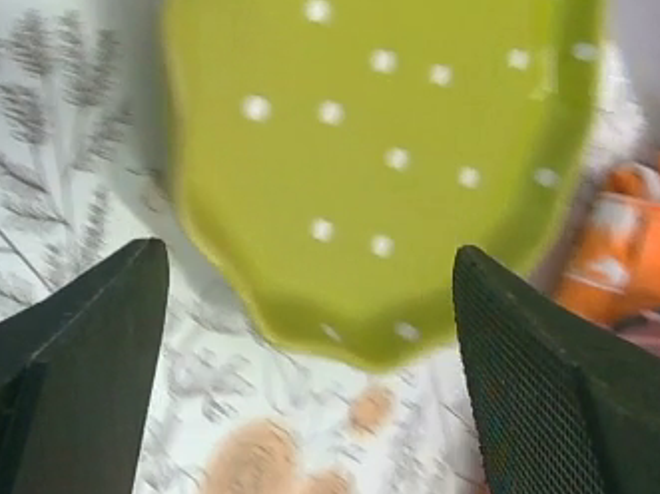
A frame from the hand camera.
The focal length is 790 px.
Prompt: Where does the lime plate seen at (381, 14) sit, left or right, with respect to the gripper?
Response: right

Prompt: Along the direction of approach, how far does the lime plate lie ahead of the tips in cm? Roughly is fine. Write numbers in words.
Response: eleven centimetres

